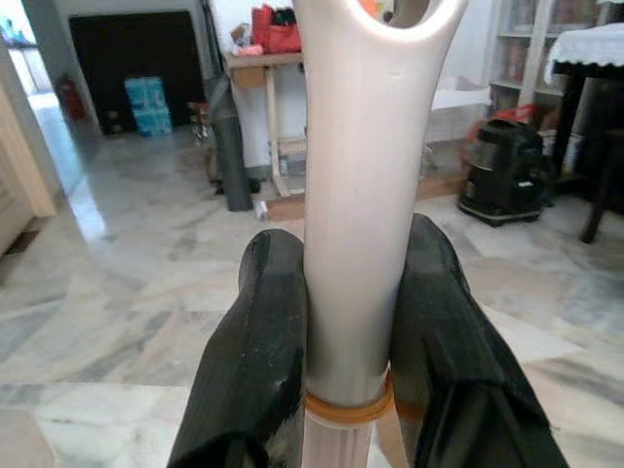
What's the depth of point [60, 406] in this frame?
96.0cm

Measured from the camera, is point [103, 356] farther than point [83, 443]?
yes

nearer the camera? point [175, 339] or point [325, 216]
point [325, 216]

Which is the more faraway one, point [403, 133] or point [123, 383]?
point [123, 383]

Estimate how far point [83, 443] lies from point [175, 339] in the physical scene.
32.2cm

